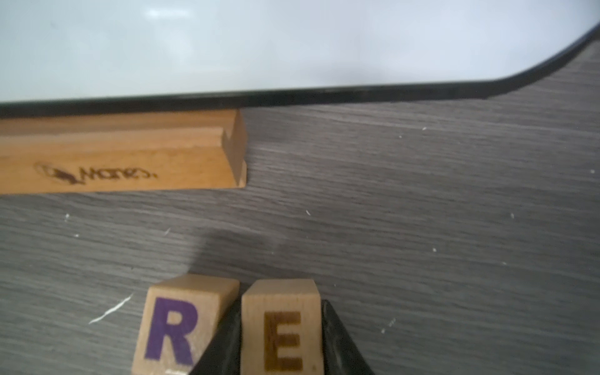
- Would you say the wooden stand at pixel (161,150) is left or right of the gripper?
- Left.
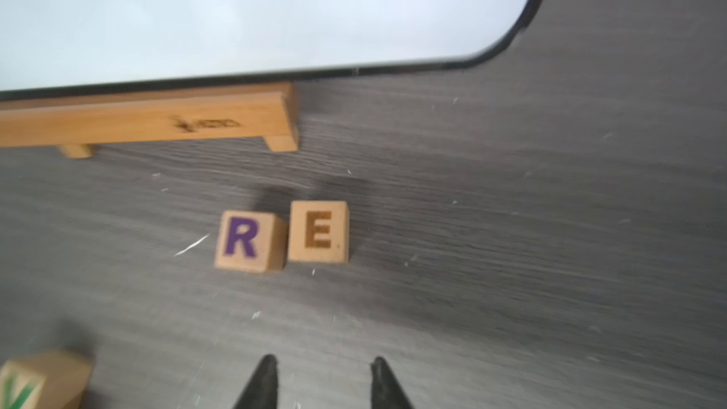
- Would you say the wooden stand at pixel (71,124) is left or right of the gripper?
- Left.
